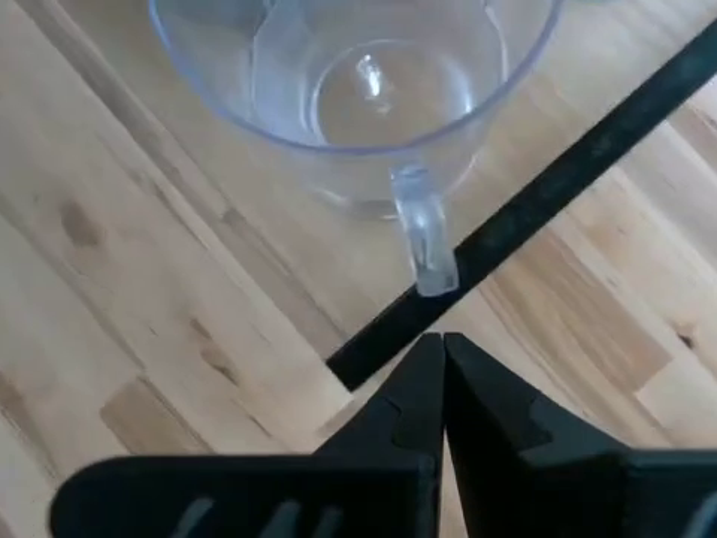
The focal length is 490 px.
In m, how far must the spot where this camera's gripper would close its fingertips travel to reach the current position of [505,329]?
0.20

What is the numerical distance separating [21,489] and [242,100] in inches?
11.31

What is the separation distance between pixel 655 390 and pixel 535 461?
286 millimetres

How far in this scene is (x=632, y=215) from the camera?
28.9 cm

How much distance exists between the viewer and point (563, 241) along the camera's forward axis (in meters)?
0.29

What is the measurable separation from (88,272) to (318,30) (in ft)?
0.71

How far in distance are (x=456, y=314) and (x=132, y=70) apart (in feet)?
0.88

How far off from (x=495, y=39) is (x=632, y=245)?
0.16 meters

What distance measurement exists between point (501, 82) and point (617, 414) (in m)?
0.22

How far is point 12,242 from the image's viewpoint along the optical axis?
1.103 feet

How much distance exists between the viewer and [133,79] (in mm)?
332

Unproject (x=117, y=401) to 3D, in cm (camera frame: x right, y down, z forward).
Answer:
(-15.4, 8.5, 32.3)

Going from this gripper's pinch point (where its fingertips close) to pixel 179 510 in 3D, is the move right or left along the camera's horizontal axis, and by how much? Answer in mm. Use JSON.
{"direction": "left", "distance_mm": 33}

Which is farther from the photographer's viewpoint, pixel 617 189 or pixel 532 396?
pixel 617 189

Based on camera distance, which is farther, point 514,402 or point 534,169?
point 534,169

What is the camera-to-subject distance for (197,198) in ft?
1.06

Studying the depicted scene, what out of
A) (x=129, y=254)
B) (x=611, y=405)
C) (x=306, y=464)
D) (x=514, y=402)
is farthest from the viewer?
(x=129, y=254)

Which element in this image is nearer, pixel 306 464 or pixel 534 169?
pixel 306 464

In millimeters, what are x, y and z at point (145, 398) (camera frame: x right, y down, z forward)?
(-135, 83, 322)

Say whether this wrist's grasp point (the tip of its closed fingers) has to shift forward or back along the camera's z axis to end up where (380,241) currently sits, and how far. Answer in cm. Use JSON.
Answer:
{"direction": "forward", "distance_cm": 20.2}

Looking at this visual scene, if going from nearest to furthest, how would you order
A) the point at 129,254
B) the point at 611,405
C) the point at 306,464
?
the point at 306,464 < the point at 611,405 < the point at 129,254

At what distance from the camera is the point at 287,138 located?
0.32 meters

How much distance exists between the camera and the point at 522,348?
294 mm

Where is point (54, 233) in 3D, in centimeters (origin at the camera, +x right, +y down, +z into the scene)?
(-19.8, -2.3, 33.3)

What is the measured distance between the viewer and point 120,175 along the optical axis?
1.083ft

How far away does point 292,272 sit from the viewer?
1.032 feet

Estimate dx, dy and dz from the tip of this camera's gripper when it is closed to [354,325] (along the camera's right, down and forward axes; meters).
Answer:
(-0.022, 0.017, 0.201)
